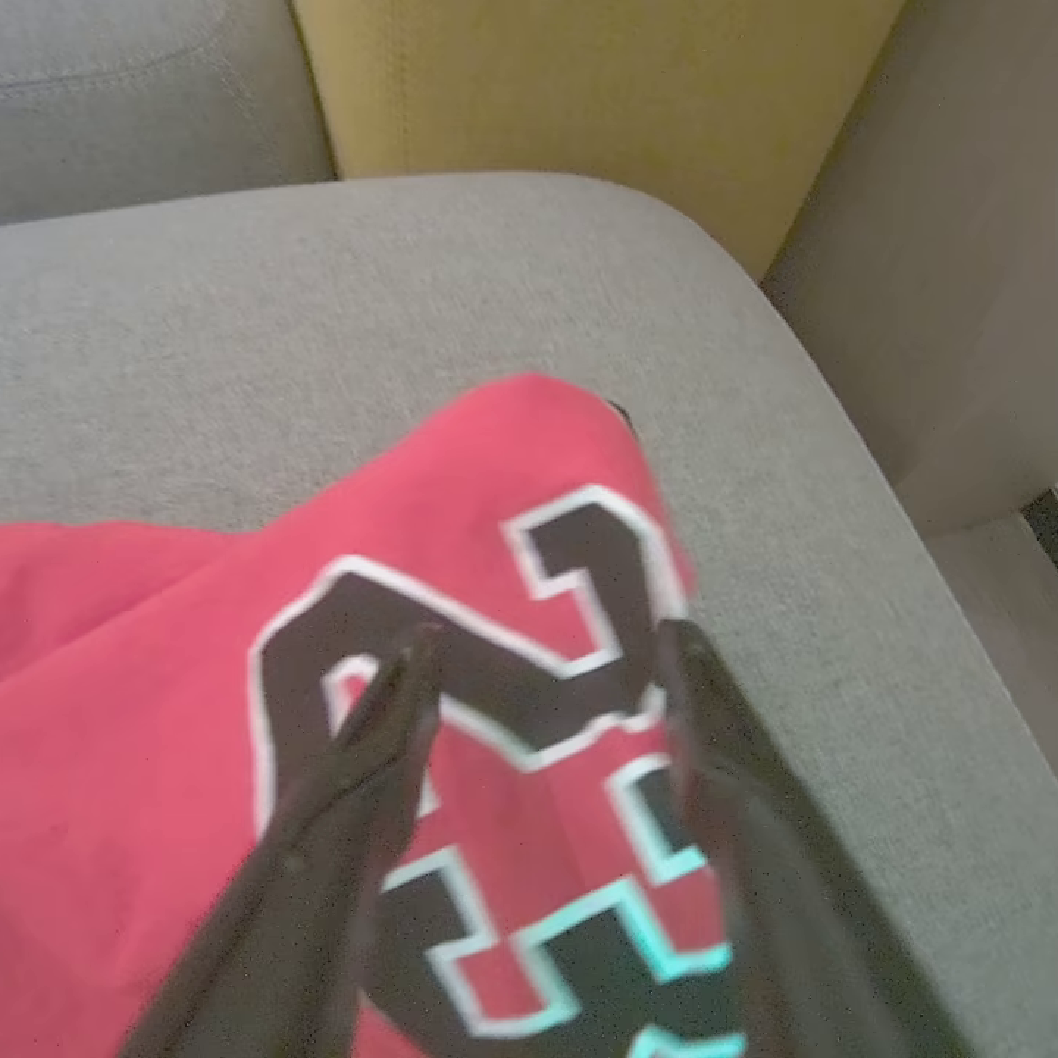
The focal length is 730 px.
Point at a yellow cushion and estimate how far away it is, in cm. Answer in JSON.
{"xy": [678, 97], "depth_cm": 36.5}
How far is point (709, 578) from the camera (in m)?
0.22
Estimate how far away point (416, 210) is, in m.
0.29
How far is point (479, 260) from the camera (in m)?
0.28
